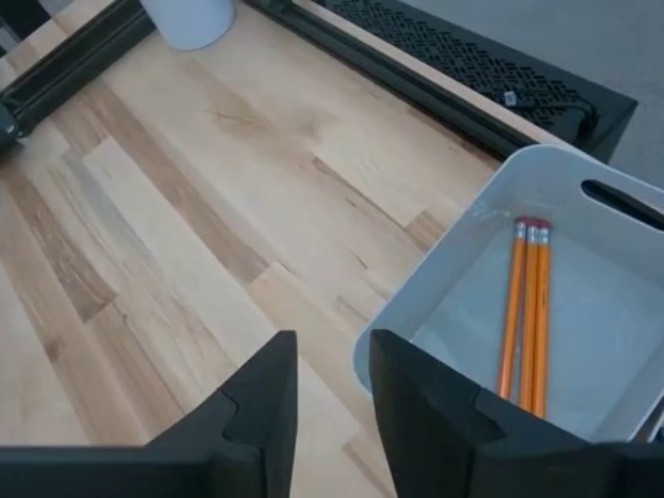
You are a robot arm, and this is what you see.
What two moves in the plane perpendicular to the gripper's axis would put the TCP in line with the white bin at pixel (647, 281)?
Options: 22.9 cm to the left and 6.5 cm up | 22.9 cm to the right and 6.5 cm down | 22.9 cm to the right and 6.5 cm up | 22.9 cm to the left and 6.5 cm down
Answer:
22.9 cm to the right and 6.5 cm down
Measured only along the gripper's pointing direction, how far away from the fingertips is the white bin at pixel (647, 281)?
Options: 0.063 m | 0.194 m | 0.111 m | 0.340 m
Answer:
0.194 m
